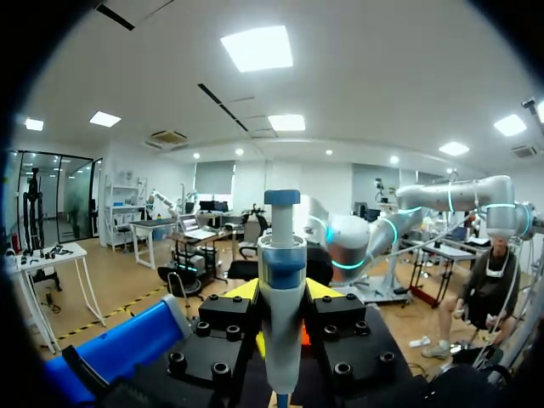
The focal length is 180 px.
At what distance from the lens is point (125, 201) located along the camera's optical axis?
3227 millimetres

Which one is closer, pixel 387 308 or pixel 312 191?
pixel 387 308

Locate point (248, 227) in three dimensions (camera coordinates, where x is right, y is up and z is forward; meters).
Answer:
(-0.675, -0.316, 3.750)

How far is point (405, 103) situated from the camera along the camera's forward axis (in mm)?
1672

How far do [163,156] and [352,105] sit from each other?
512.4 cm

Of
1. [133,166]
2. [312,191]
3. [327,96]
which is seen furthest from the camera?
[312,191]

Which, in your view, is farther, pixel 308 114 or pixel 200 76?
pixel 308 114

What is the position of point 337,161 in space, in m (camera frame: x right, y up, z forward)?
(1.705, 1.530, 5.150)

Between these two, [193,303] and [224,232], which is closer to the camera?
[193,303]

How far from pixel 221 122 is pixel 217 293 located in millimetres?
2855

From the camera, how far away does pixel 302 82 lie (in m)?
1.74

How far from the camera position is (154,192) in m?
2.16

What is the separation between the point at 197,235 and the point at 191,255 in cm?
74.7

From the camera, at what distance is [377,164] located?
4.87m

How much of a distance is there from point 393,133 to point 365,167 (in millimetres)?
2415

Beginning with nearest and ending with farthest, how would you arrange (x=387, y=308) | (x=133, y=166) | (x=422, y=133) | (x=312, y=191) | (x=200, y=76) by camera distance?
(x=200, y=76)
(x=387, y=308)
(x=422, y=133)
(x=133, y=166)
(x=312, y=191)

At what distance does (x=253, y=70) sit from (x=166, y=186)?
14.998 ft

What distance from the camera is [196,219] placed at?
7.389 feet

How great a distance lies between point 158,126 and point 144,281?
280.0 centimetres

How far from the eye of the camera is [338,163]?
514.5 cm

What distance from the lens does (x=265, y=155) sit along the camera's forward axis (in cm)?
501.0

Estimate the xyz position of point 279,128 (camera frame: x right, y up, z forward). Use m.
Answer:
(-0.030, 1.588, 3.174)

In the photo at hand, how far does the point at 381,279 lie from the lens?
230.8 centimetres
